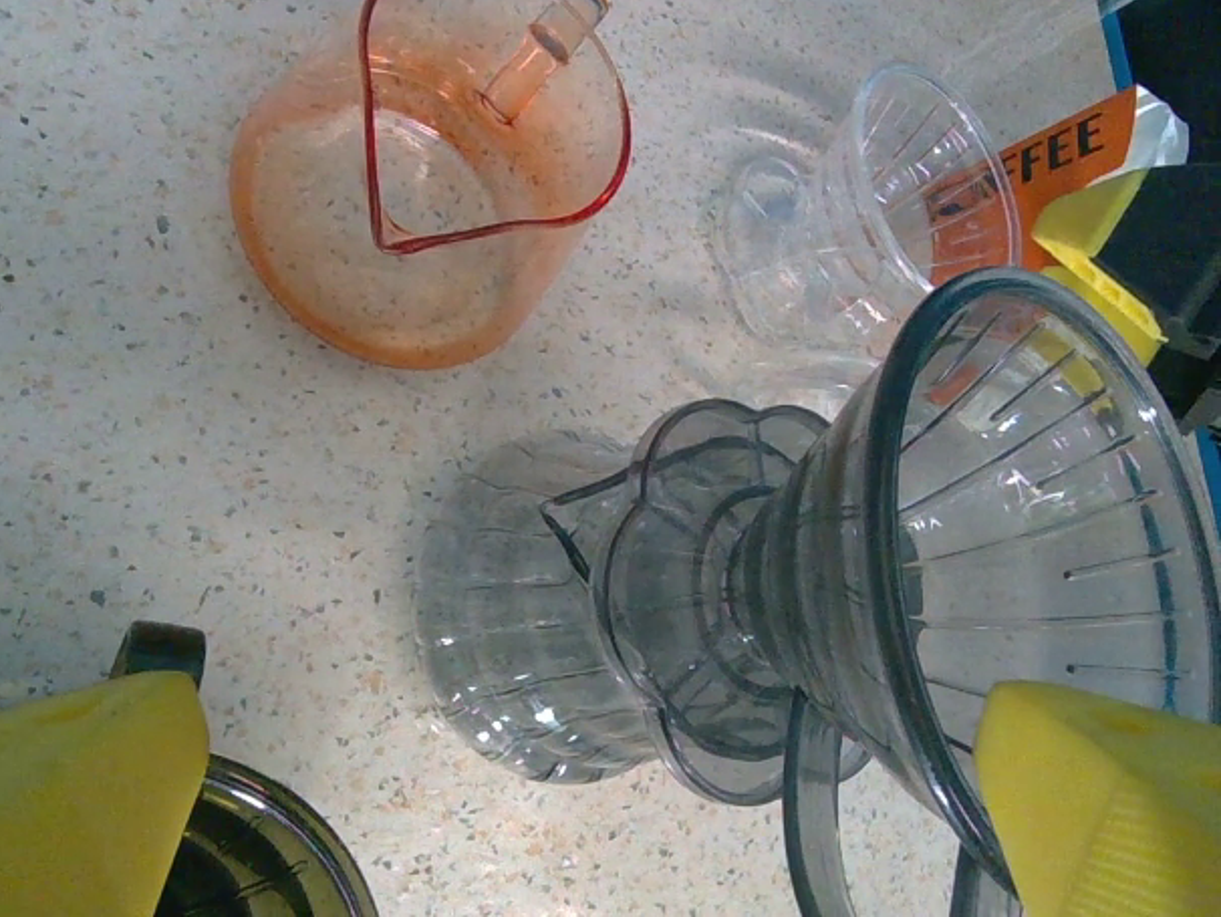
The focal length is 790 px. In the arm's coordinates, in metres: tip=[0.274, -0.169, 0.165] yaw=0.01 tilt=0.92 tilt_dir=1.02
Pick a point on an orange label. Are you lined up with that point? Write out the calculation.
Orange label: at (1030, 172)
Going straight down, the gripper lands at: (274, 676)
Error right in the picture ≈ 0.316 m
Error up in the picture ≈ 0.235 m
Picture right, in the arm's axes = (cos(yaw), sin(yaw)) = (cos(0.01), sin(0.01)) = (1.000, 0.010)
Picture up, in the arm's axes = (-sin(yaw), cos(yaw)) = (-0.010, 1.000)
Move = error right × picture right + error up × picture up = 0.316 × (1.000, 0.010) + 0.235 × (-0.010, 1.000) = (0.314, 0.238) m
Goal = tip + move = (0.274, -0.169) + (0.314, 0.238) = (0.588, 0.069) m
Distance to move = √(0.314² + 0.238²) = 0.394 m
Lined up (within 0.02 m)? 0.394 ≥ 0.02, so no
